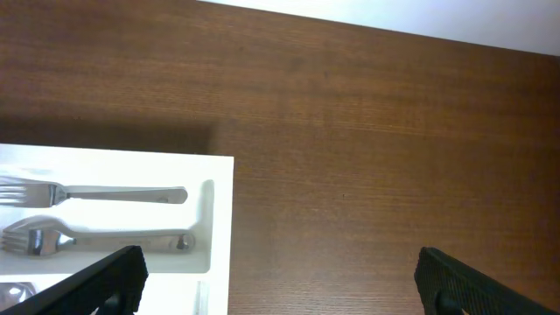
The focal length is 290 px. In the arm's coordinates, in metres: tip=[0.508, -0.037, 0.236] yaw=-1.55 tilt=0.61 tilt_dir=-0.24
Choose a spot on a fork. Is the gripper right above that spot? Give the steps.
Fork: pixel (38, 236)
Going straight down, the gripper lands at: (240, 218)
Offset right in the picture ≈ -0.207 m
Offset up in the picture ≈ -0.019 m
Picture right, in the arm's axes = (cos(yaw), sin(yaw)) = (cos(-1.55), sin(-1.55)) = (0.021, -1.000)
Picture up, in the arm's axes = (-sin(yaw), cos(yaw)) = (1.000, 0.021)
Move = offset right × picture right + offset up × picture up = -0.207 × (0.021, -1.000) + (-0.019) × (1.000, 0.021) = (-0.023, 0.207) m
New position = tip + move = (0.508, -0.037) + (-0.023, 0.207) = (0.485, 0.170) m
Distance to move = √((-0.023)² + 0.207²) = 0.208 m
Lined up (within 0.02 m)? 0.208 ≥ 0.02, so no
